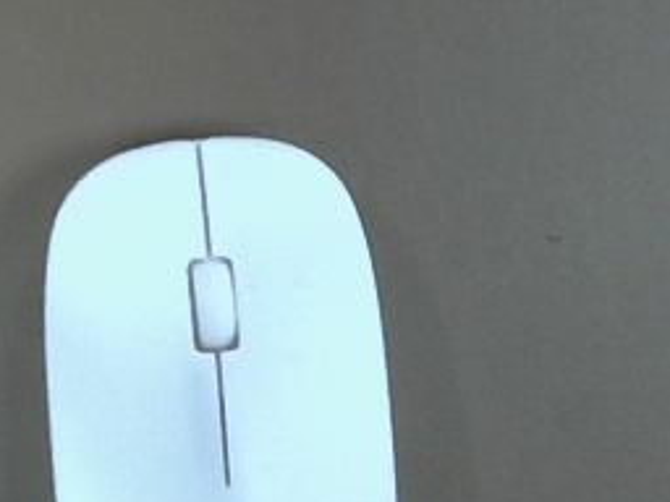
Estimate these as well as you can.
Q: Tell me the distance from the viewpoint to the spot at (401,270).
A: 22.6 centimeters from the camera.
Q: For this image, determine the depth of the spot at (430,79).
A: 22.1 centimeters, roughly.
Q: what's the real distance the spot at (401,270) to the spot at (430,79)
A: Approximately 3.5 centimeters.
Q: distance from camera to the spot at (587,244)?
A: I'd estimate 23.1 centimeters.
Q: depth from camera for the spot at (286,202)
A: 20.4 centimeters.
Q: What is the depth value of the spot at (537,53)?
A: Around 22.3 centimeters.
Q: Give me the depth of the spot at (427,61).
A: 22.0 centimeters.
